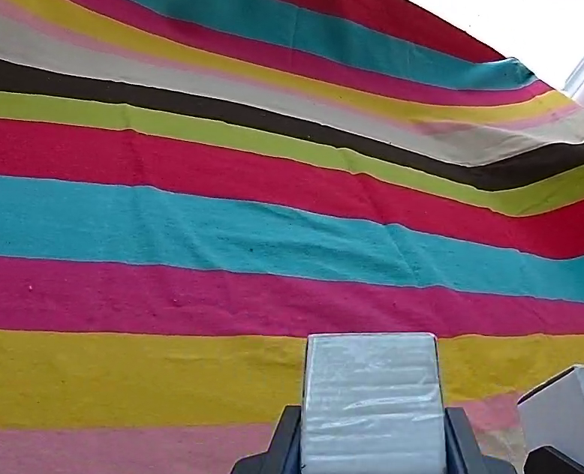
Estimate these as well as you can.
What's the distance from my viewpoint to pixel column 552, row 386? (Unit: mm) Answer in a sentence.
That's 152 mm.
Please tell me the depth of the wrapped block at pixel column 372, row 410 as seen from the camera. (Unit: mm) Answer in a sentence.
That's 101 mm.
From this vantage point, how far off is pixel column 561, row 406? (Unit: mm) Tell me briefly.
Looks like 146 mm.
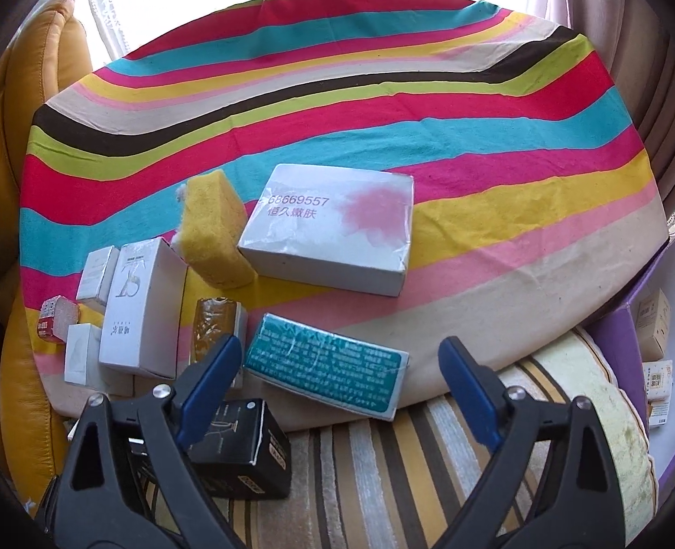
What's the distance from my viewpoint to the flat white box at pixel column 331, row 235? (Unit: mm) Answer in a sentence.
That's 130 mm.
Please tell me the depth of pixel column 271, row 170 as seen from the camera. (Unit: mm) Answer in a sentence.
That's 207 mm.
From this vantage point, how far off is pixel column 555, row 208? (Unit: mm) Tell me briefly.
Looks like 167 mm.
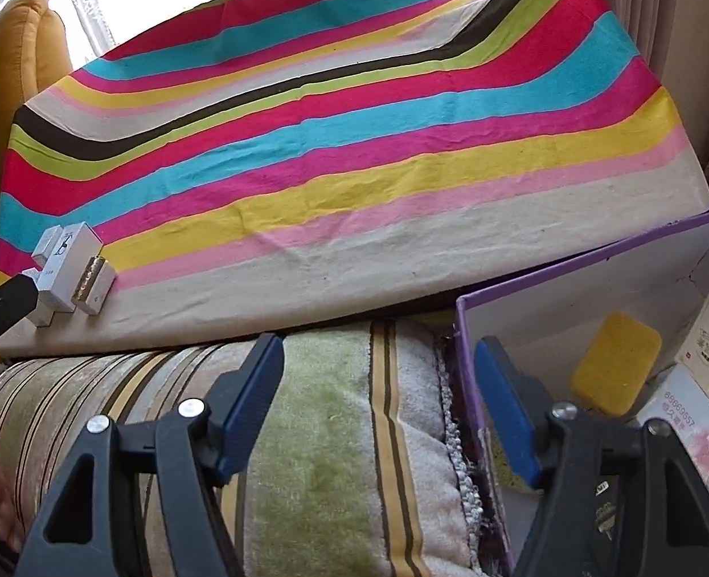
What's the distance from my viewpoint to the yellow sponge at pixel column 617, row 371? (Unit: mm) Answer in a sentence.
That's 177 mm.
Please tell me the depth of pixel column 488, row 516 as seen from the camera. (Unit: mm) Answer in a sentence.
That's 129 mm.
From this vantage point, how far off is pixel column 196, row 260? (Unit: mm) Tell me briefly.
Looks like 254 mm.
